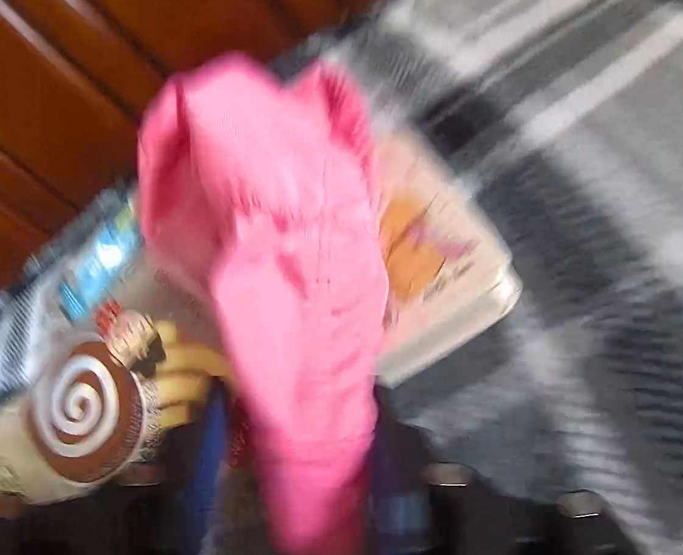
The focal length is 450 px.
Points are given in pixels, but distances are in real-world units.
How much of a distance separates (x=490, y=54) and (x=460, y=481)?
17.2cm

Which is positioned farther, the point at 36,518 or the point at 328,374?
the point at 328,374

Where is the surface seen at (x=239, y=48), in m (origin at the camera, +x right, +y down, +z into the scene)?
(-0.059, -0.138, 0.242)

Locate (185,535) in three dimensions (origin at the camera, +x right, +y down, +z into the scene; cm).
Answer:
(-2.1, 3.7, 5.3)

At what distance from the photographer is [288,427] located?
3.08 inches

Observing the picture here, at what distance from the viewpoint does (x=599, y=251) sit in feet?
0.374

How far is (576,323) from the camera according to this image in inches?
4.30

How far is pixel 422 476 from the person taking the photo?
0.068 m

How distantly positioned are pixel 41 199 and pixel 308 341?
0.283m

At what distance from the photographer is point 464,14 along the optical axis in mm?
192

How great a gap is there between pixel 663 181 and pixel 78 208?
0.334m

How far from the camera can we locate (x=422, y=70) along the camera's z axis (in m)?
0.189

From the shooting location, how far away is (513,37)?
168 millimetres

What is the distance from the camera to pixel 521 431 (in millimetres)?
104

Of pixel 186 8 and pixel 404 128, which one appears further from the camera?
pixel 186 8

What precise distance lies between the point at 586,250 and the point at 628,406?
46mm

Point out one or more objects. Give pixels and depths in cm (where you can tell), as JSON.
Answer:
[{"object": "brown swirl", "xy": [80, 406]}, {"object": "crumpled pink cloth", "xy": [293, 233], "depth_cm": 8.9}]

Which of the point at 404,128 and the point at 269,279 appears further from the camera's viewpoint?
the point at 404,128
